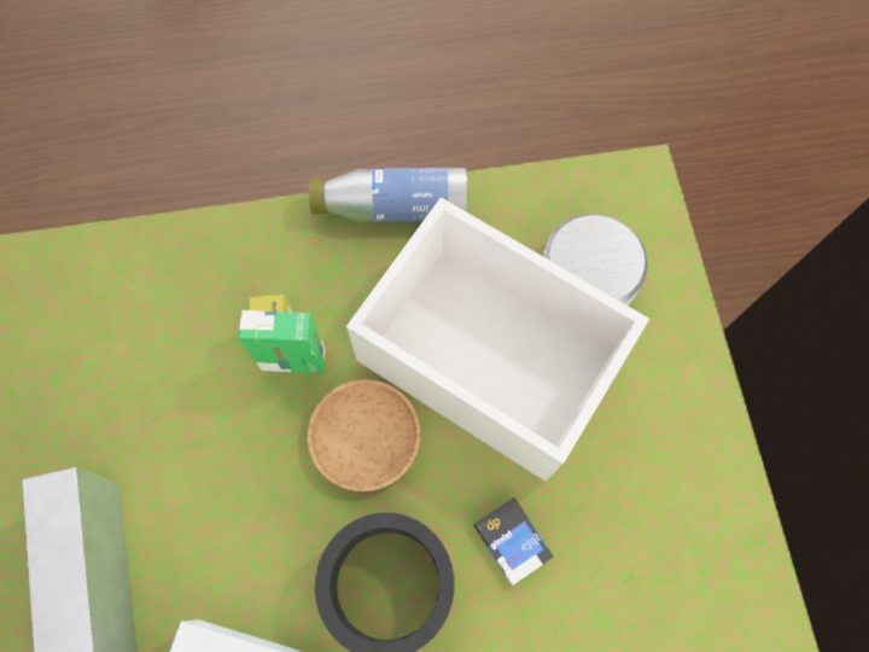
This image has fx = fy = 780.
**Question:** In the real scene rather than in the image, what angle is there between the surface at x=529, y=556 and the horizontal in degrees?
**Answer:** 0

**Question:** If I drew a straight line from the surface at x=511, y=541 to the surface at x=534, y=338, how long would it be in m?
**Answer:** 0.163

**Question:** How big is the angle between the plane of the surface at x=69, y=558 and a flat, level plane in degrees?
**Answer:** 0

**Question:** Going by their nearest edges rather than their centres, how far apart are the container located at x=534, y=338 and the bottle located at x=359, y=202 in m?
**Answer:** 0.015

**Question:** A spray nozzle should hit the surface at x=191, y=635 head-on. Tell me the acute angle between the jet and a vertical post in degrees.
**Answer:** 0

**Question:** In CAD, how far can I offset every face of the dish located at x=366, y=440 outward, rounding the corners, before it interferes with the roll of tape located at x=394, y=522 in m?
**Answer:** 0.021

